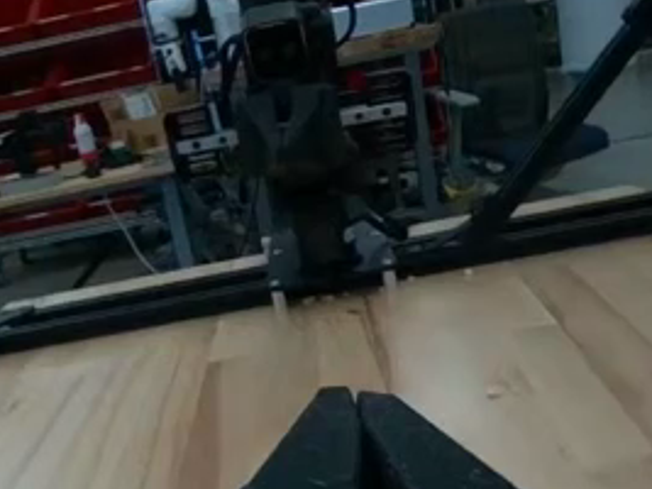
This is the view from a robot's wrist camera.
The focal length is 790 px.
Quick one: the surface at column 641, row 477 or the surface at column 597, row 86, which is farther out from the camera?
The surface at column 597, row 86.
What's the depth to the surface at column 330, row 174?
Around 74.2 centimeters.
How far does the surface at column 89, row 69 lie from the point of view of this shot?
Around 369.3 centimeters.
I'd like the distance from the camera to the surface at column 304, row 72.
Around 59.5 centimeters.
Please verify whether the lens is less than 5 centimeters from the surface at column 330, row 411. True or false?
False.
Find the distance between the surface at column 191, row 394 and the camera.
Around 60.1 centimeters.
